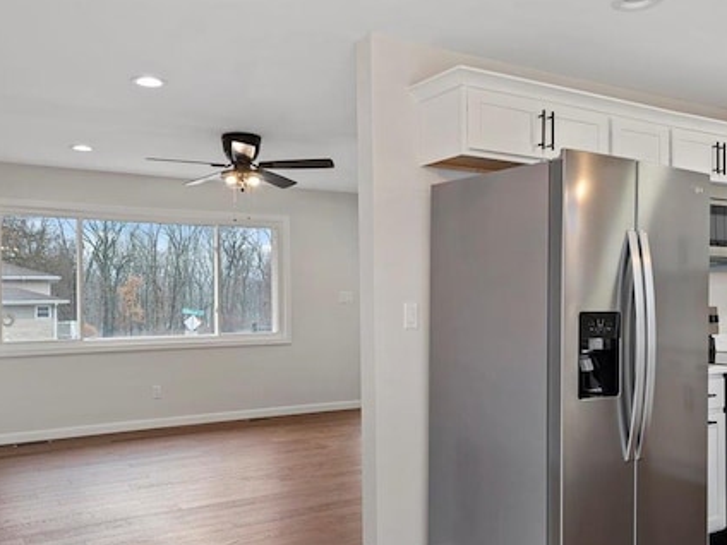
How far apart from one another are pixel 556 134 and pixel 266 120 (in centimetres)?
228

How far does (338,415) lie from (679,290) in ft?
16.8

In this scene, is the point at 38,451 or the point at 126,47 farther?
the point at 38,451

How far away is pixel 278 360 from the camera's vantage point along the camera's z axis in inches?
298

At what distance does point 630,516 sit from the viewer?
2.70 metres

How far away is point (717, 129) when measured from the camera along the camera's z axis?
155 inches

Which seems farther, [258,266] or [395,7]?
[258,266]

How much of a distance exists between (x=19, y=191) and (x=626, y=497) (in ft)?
18.5

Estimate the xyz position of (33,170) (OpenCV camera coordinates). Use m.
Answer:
(-2.92, -0.90, 6.41)

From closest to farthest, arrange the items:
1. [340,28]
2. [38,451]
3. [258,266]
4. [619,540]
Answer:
[619,540] < [340,28] < [38,451] < [258,266]

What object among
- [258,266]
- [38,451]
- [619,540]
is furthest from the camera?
[258,266]

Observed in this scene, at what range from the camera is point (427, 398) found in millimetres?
3277

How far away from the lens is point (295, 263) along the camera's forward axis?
7.72m

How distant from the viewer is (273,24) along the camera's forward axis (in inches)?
125

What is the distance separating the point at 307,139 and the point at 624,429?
11.8ft

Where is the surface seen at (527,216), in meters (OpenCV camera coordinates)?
(0.62, -0.21, 2.71)

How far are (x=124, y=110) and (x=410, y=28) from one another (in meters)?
2.24

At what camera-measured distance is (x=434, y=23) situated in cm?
313

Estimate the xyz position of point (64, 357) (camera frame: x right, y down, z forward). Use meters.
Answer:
(-2.70, 0.77, 6.49)

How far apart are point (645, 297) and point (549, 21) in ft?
4.20

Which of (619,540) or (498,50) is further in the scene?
(498,50)

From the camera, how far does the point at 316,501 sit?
14.3 feet

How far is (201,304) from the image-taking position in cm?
732
